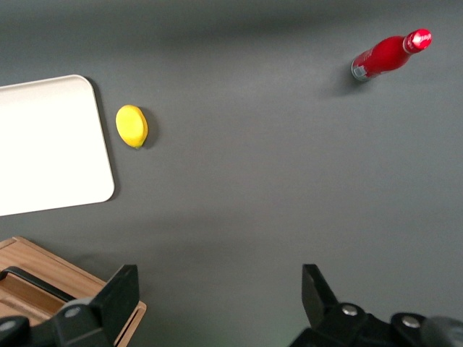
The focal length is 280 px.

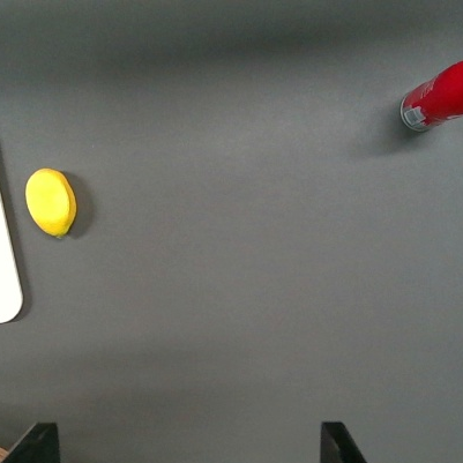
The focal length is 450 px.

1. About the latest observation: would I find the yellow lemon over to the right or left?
left
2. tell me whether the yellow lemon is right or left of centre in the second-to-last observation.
left
